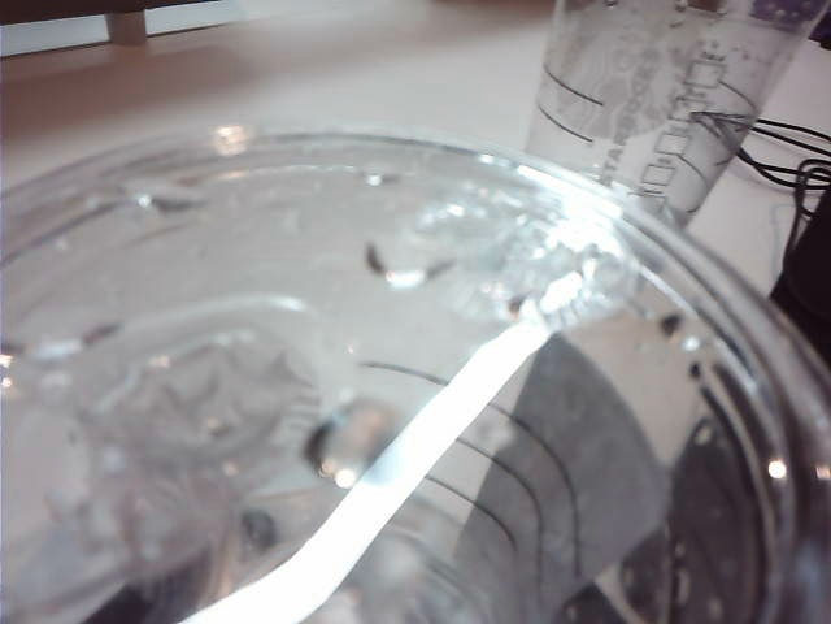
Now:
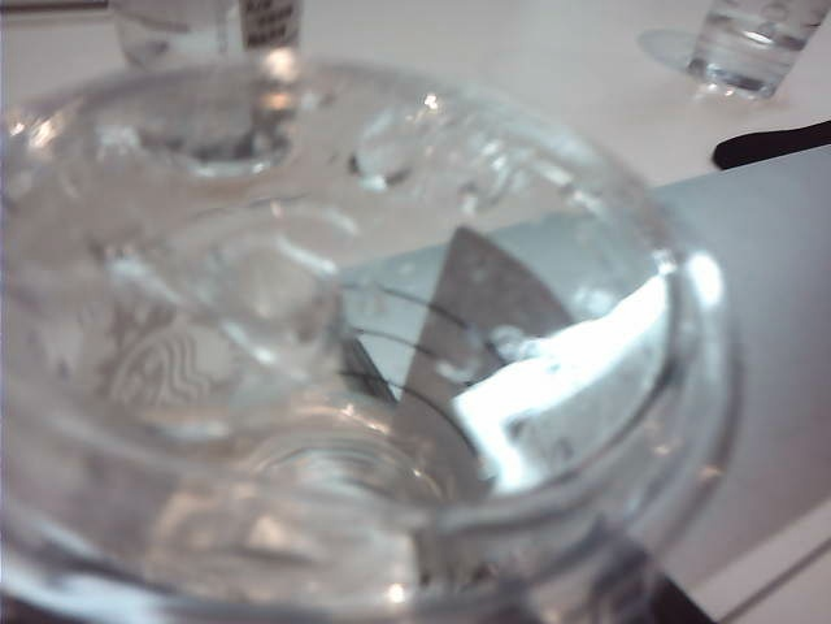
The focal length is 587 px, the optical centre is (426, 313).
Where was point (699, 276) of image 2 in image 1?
out of view
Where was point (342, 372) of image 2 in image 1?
out of view
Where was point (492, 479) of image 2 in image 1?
out of view
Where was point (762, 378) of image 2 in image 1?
out of view
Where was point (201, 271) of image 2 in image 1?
out of view
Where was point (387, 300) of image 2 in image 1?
out of view
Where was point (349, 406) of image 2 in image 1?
out of view
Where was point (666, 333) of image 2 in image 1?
out of view
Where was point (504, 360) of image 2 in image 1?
out of view
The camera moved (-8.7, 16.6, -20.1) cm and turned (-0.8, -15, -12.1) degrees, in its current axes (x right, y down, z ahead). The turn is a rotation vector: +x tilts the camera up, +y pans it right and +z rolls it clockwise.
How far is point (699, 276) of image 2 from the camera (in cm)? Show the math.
Match in image 1: out of view, so can't triangulate
Depth: about 25.1 cm
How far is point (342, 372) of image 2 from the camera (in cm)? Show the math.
Match in image 1: out of view, so can't triangulate
Depth: about 21.7 cm
